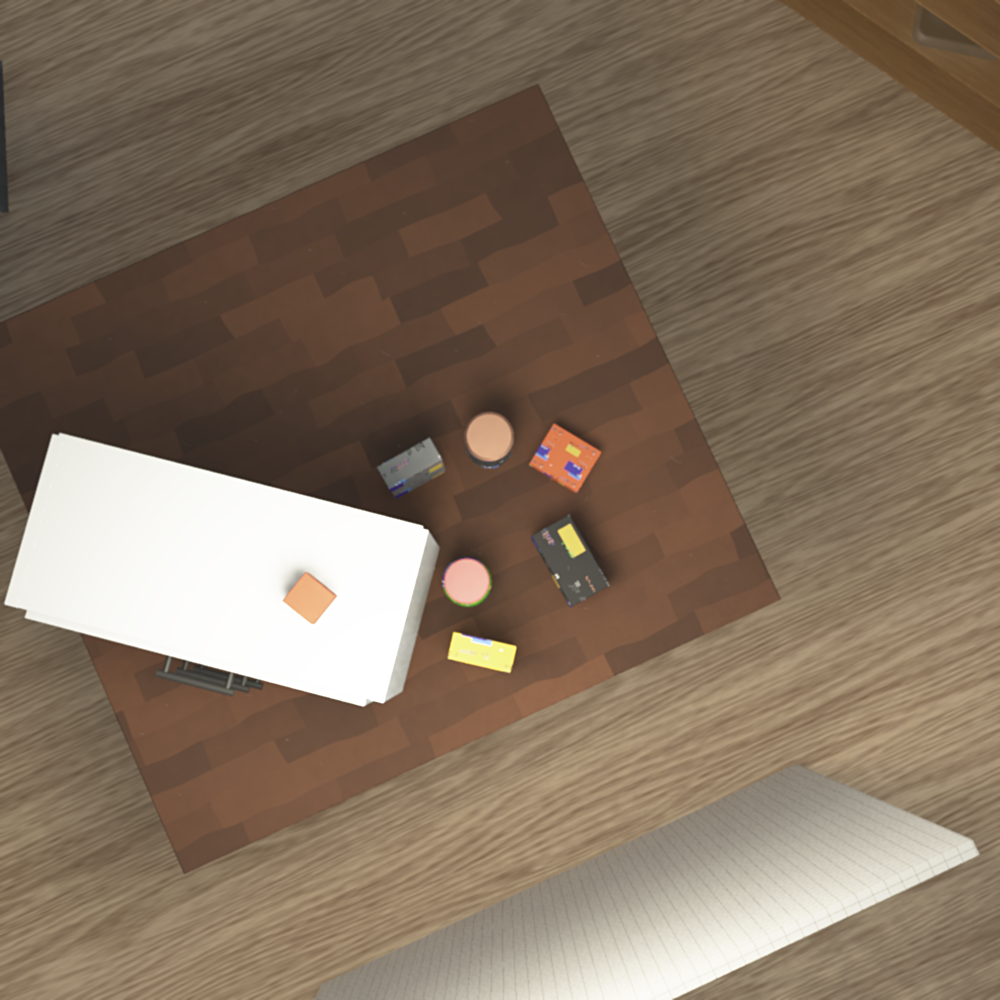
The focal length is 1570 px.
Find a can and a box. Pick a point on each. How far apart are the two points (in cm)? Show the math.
Can: pixel (489, 439), depth ≈ 233.9 cm
Box: pixel (569, 561), depth ≈ 236.0 cm
Gap across the image ≈ 21.9 cm
Depth gap = 236.0 - 233.9 = 2.1 cm
Total distance = √(gap across the image² + depth gap²) = √(21.9² + 2.1²) = 22.0 cm
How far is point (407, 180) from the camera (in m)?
2.485
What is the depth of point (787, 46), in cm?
323.5
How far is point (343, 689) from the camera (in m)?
2.022
